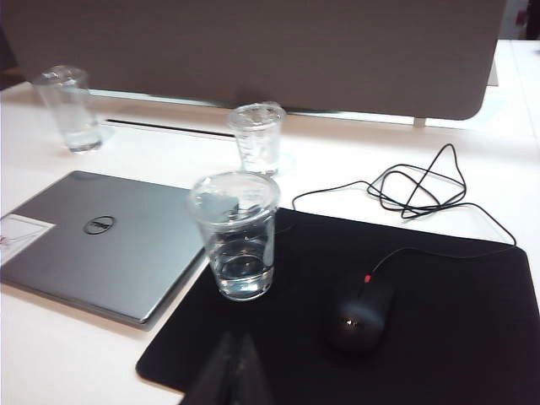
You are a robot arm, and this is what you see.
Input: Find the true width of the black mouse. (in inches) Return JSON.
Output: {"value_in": 2.1}
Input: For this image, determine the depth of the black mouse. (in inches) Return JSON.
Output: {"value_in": 14.3}
